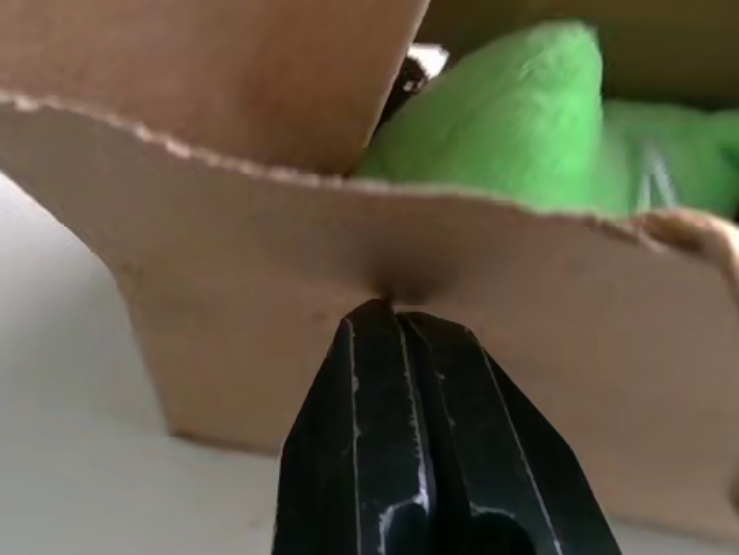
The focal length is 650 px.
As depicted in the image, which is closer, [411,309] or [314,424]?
[314,424]

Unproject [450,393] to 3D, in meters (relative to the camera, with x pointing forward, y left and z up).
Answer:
(0.069, -0.008, -0.012)

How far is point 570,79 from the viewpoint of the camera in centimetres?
10.9

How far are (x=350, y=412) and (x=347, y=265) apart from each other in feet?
0.086

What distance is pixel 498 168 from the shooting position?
102 millimetres

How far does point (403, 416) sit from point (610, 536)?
0.022m

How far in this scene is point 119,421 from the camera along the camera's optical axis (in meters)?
0.148

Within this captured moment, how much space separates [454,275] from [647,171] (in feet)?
0.253

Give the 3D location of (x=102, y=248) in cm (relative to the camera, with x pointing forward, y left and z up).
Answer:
(8.9, 3.7, 0.4)

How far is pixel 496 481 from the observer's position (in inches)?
2.41

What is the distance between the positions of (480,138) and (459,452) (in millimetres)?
56

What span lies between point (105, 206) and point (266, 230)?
0.061 feet

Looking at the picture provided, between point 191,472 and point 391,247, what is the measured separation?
0.091m

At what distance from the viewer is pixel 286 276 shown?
0.092 metres

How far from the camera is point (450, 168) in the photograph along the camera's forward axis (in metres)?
0.103

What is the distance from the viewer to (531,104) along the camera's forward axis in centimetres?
10.3

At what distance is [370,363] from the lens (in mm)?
71

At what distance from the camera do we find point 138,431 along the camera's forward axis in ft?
0.486

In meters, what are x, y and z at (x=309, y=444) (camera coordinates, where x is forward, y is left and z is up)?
(0.065, 0.006, -0.017)
